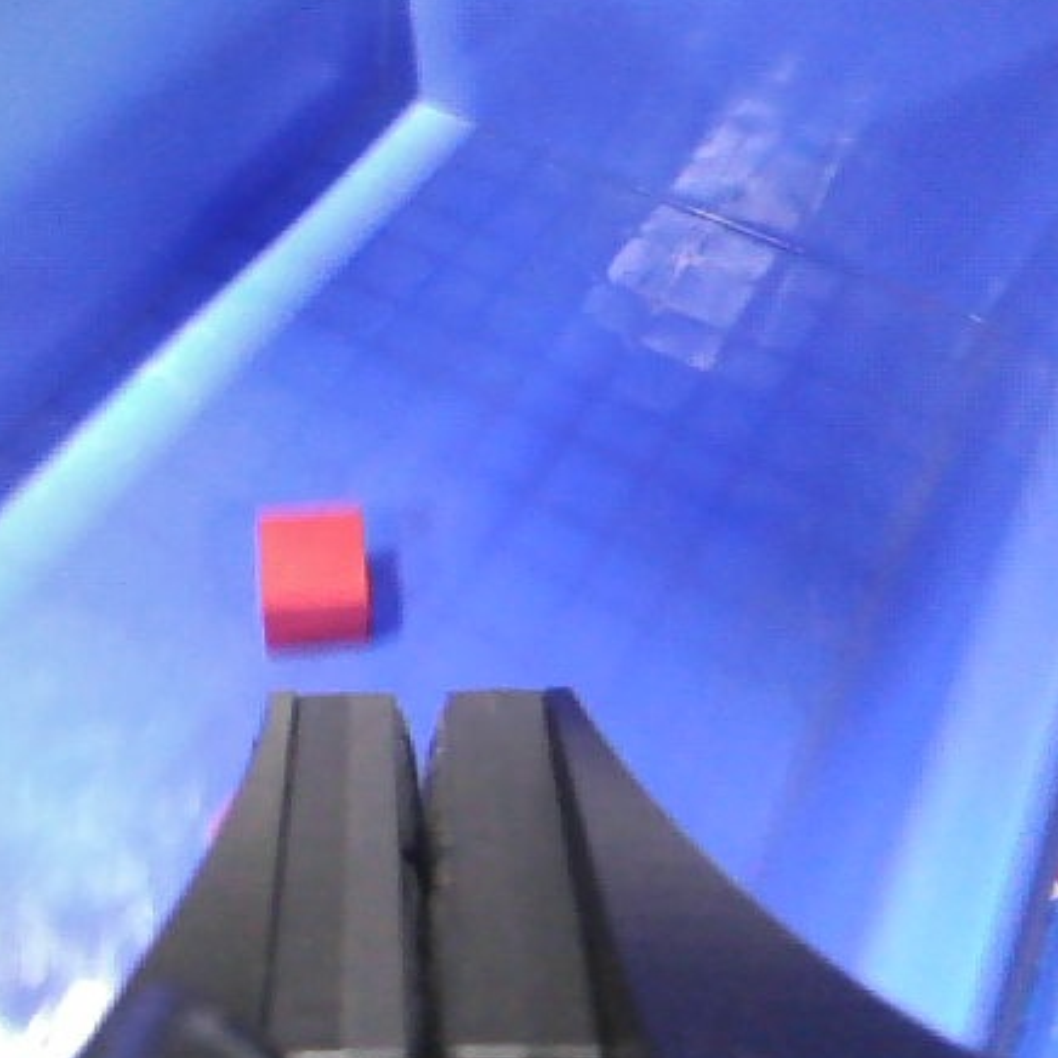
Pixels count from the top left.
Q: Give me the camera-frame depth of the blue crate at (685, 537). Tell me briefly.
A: 447 millimetres or so.
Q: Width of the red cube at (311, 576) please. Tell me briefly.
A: Approximately 38 millimetres.
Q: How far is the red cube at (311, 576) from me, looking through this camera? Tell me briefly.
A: The red cube at (311, 576) sits about 397 millimetres away.
